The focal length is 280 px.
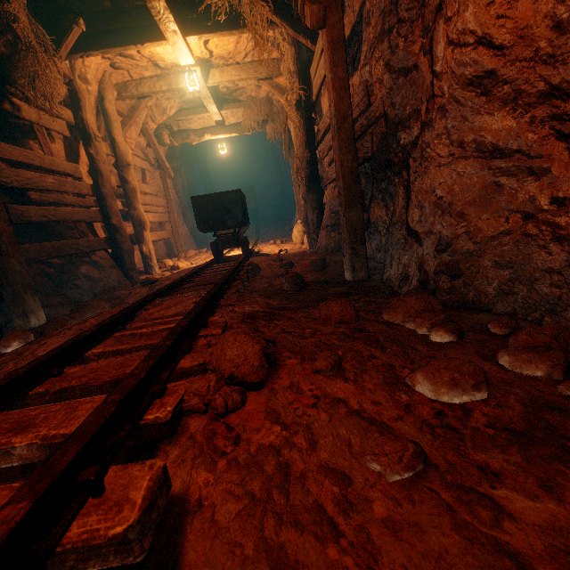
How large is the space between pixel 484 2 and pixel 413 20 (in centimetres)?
106

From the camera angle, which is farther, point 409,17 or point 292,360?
point 409,17

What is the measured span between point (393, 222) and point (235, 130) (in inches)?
302

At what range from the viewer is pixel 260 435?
1079 millimetres

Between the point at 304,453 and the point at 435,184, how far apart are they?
7.65 feet

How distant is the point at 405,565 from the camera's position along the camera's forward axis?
0.68 metres

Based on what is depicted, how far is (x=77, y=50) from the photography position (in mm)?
4875

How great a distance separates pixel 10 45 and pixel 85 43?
156 cm

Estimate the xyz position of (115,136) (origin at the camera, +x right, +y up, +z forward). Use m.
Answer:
(-3.79, 3.31, 6.37)

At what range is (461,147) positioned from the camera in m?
2.12

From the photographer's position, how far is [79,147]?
5.70 meters

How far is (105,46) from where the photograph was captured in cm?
488

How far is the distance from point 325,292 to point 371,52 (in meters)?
2.64

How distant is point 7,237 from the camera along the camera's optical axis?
3.42 m

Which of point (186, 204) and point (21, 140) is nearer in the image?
point (21, 140)

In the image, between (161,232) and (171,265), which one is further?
(161,232)

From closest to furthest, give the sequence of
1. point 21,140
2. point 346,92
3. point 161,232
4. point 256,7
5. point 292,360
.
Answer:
point 292,360 < point 346,92 < point 256,7 < point 21,140 < point 161,232

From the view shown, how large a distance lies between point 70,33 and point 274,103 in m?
5.05

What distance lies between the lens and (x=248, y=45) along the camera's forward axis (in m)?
6.15

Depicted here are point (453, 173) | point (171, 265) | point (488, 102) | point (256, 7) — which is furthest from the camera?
point (171, 265)

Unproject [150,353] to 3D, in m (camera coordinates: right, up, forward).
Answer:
(-0.66, -0.33, 1.39)

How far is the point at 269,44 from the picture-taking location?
626 cm

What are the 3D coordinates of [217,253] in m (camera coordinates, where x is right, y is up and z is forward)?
(-1.54, 0.72, 6.53)
